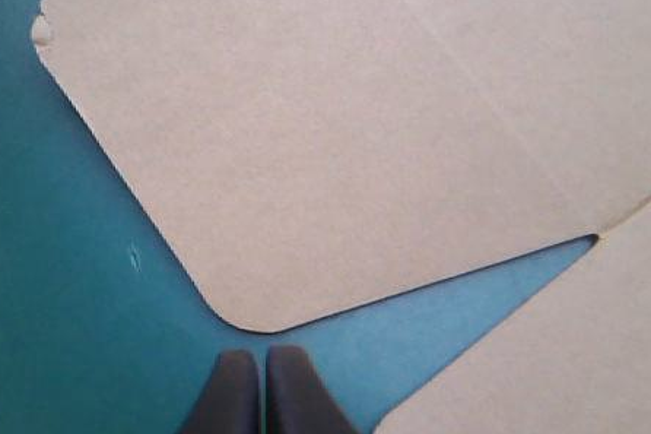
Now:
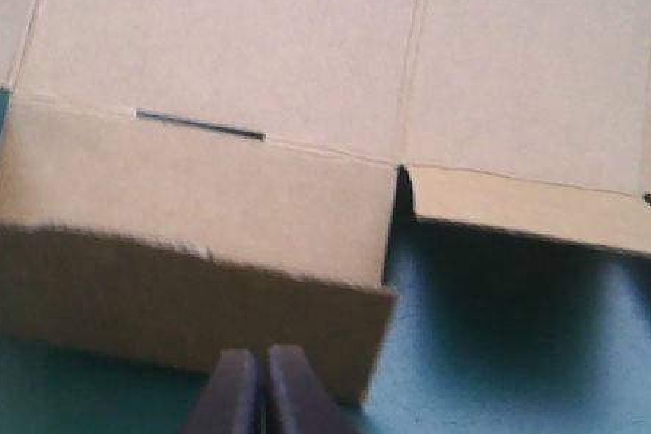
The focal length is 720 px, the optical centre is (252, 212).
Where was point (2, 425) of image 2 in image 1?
out of view
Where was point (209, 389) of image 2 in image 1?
on the gripper
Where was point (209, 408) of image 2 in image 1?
on the gripper
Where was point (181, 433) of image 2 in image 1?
on the gripper
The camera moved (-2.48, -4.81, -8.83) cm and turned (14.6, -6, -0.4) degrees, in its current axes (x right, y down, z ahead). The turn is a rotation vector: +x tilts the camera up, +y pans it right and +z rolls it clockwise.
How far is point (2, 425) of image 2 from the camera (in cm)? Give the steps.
In image 1: out of view, so can't triangulate
Estimated depth ≈ 33.1 cm
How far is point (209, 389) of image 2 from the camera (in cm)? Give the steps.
In image 1: it moves with the camera, so can't triangulate
Estimated depth ≈ 10.0 cm
